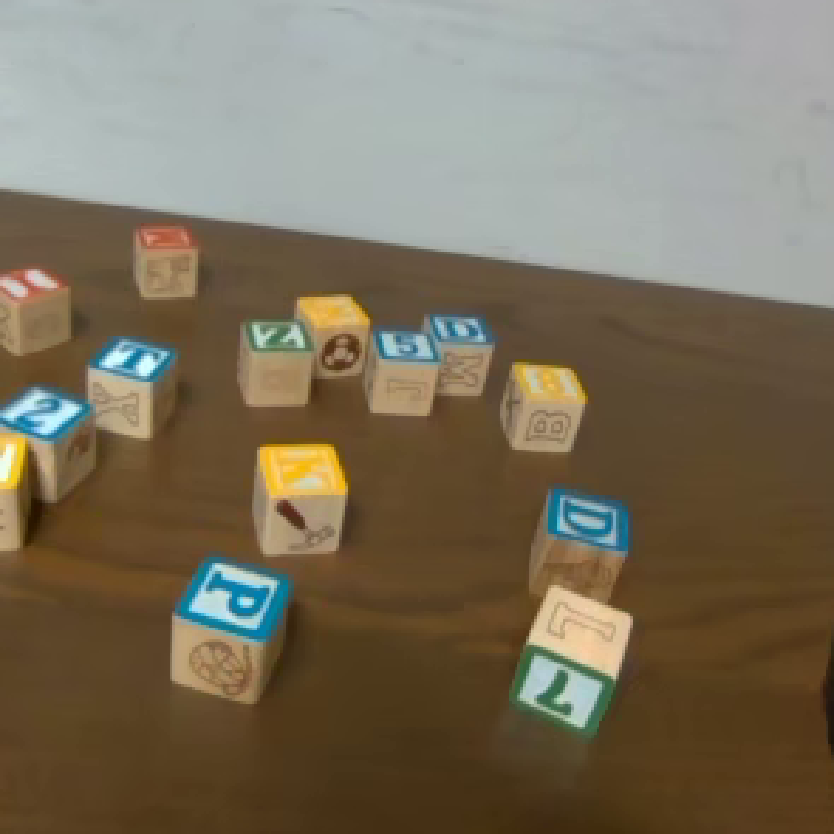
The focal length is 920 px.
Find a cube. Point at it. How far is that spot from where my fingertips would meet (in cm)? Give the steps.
Where the fingertips would meet: at (362, 726), depth ~ 9.5 cm
Cube: at (238, 595), depth ~ 28.7 cm
Ahead = object depth - fingertip depth = 28.7 - 9.5 = 19.2 cm
Right of the fingertips ~ -3.9 cm
Down from the fingertips ~ 3.0 cm
Total distance = sqrt(ahead**2 + right**2 + down**2) = sqrt(19.2**2 + (-3.9)**2 + 3.0**2) = 19.8 cm
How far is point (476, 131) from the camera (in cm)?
57.8
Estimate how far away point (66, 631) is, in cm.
30.3
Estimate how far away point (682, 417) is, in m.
0.48
